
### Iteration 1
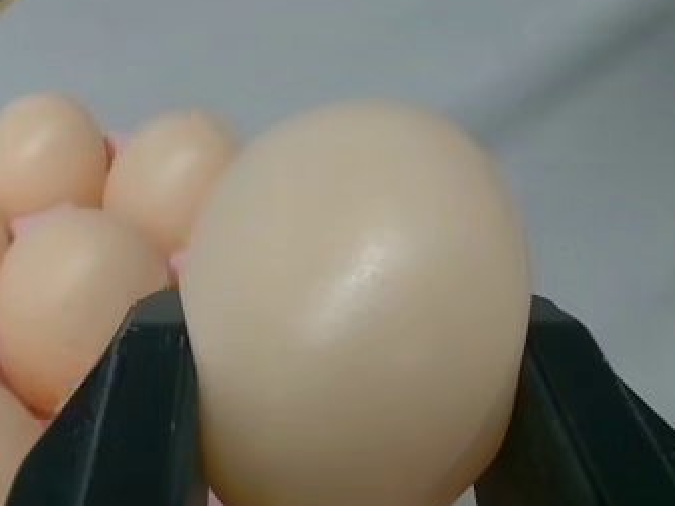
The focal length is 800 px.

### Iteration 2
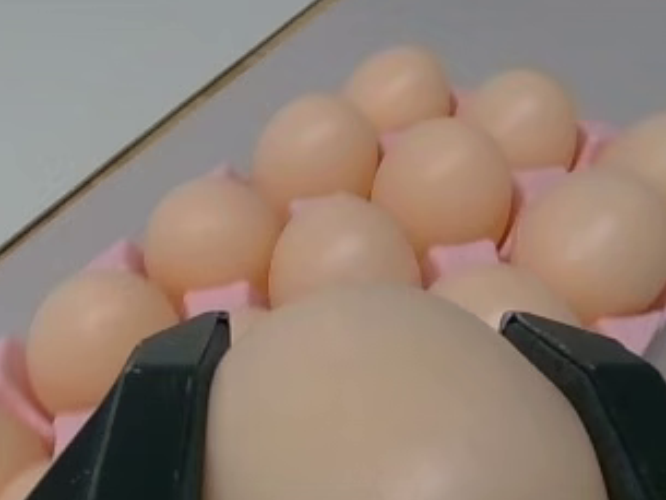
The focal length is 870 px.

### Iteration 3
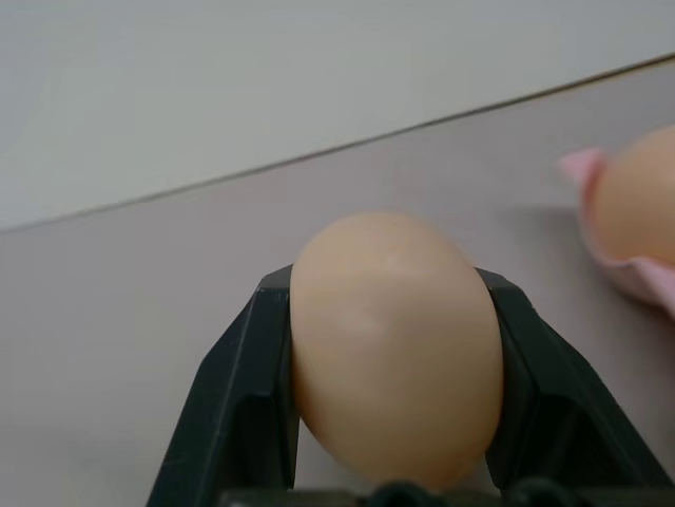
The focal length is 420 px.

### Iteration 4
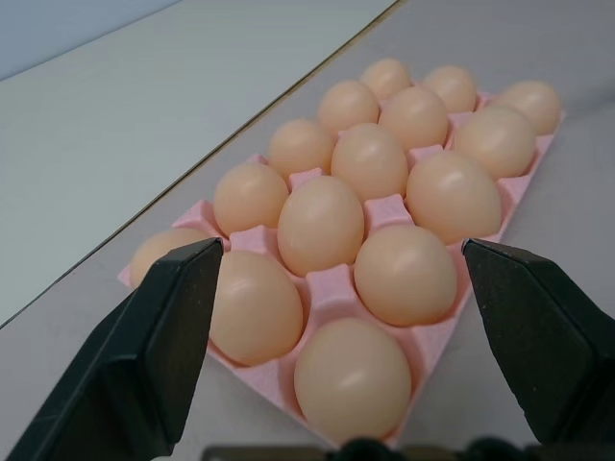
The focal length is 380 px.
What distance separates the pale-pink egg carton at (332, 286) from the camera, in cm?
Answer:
14.4 centimeters
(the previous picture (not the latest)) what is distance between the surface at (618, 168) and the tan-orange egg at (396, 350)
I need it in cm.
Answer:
7.6 centimeters
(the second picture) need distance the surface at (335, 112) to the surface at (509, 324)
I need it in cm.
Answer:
16.3 centimeters
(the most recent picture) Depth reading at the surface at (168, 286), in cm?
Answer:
7.2 centimeters
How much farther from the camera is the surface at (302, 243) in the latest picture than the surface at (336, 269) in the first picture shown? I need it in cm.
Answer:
8.1 centimeters
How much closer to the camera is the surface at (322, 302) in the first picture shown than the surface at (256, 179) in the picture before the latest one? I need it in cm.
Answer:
7.3 centimeters
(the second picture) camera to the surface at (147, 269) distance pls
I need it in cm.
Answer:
21.7 centimeters
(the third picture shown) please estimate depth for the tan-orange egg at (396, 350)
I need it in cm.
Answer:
6.2 centimeters
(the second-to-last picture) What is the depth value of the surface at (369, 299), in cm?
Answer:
6.5 centimeters
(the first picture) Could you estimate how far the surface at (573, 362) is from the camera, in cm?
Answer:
7.7 centimeters
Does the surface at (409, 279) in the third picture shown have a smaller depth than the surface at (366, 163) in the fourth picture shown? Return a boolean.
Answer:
true
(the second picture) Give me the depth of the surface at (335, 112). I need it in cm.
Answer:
25.4 centimeters
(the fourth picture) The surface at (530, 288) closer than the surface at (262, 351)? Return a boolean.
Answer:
true
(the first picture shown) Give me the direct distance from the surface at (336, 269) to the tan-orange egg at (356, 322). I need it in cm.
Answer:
0.5 centimeters
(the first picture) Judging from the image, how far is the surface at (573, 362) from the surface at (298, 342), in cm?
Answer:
2.7 centimeters
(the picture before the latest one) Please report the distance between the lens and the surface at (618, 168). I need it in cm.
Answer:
9.7 centimeters
